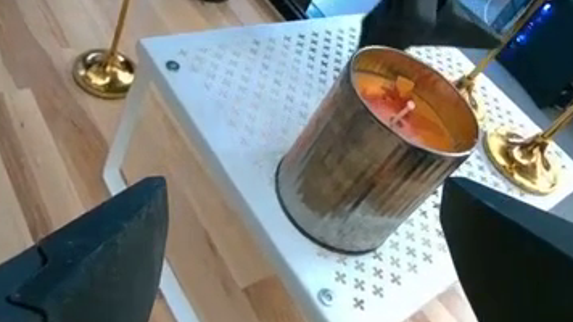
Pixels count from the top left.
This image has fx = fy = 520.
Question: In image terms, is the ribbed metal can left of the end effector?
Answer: No.

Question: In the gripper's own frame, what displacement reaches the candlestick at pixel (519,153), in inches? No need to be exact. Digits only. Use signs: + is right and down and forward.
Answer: [7, 5, 11]

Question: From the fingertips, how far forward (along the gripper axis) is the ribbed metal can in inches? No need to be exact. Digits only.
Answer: 5

